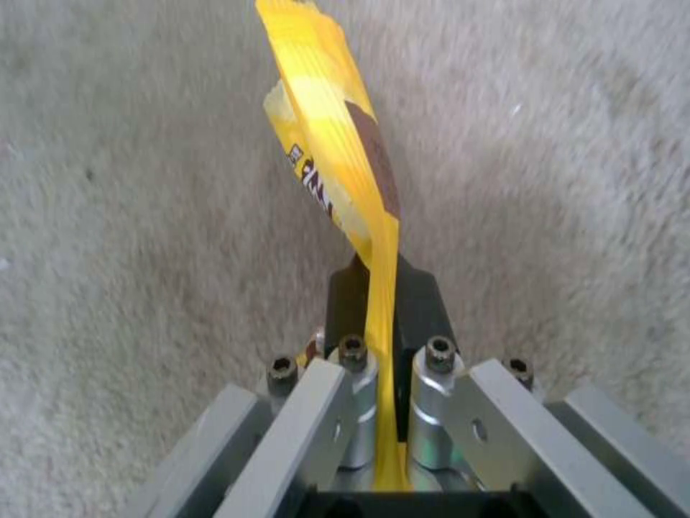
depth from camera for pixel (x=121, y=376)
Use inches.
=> 6.2 inches
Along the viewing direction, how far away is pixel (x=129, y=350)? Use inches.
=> 6.2 inches
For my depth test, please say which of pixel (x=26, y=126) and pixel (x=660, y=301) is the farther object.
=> pixel (x=26, y=126)
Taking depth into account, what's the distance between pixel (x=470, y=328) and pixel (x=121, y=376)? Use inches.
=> 6.2 inches
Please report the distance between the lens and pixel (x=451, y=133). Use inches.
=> 6.1 inches
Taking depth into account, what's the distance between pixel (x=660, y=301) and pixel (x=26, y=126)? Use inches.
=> 11.5 inches
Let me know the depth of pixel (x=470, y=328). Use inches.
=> 5.9 inches
